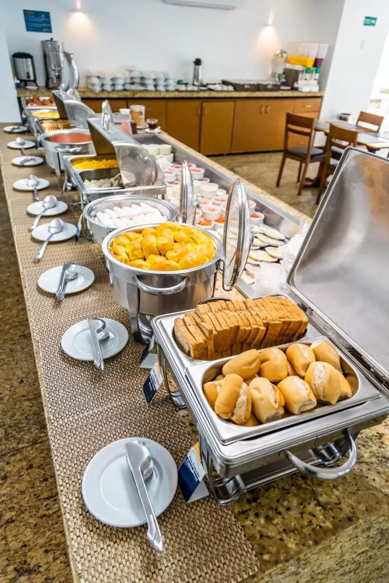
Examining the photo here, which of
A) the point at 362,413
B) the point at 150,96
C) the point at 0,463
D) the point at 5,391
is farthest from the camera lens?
the point at 150,96

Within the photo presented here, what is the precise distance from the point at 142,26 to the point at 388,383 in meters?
5.36

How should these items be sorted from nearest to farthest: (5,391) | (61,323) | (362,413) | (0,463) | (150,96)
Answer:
1. (362,413)
2. (61,323)
3. (0,463)
4. (5,391)
5. (150,96)

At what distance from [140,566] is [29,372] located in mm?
1314

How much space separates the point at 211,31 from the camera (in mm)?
5031

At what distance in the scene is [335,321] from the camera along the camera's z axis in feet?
2.64

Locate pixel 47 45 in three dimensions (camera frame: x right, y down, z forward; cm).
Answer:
(-153, -256, 392)

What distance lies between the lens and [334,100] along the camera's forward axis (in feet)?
18.7

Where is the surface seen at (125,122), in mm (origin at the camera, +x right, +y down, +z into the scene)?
(-470, -1150, 2559)

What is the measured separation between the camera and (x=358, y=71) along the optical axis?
18.4 ft

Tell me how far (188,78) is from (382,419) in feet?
18.4

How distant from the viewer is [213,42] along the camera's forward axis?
5.12 m

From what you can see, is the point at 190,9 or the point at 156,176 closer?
the point at 156,176

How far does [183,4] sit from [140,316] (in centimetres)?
513

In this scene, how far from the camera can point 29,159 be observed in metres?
2.34

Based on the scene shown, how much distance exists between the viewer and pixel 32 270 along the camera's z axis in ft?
4.25

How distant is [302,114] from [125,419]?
5.86 metres

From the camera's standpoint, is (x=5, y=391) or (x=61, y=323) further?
(x=5, y=391)

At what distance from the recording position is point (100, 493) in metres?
0.63

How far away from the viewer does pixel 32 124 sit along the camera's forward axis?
266cm

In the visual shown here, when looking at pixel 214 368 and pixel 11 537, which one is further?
pixel 11 537

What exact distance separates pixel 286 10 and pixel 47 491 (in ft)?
21.1

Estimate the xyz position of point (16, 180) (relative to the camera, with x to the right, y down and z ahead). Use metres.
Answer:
(-0.97, -0.61, 2.07)
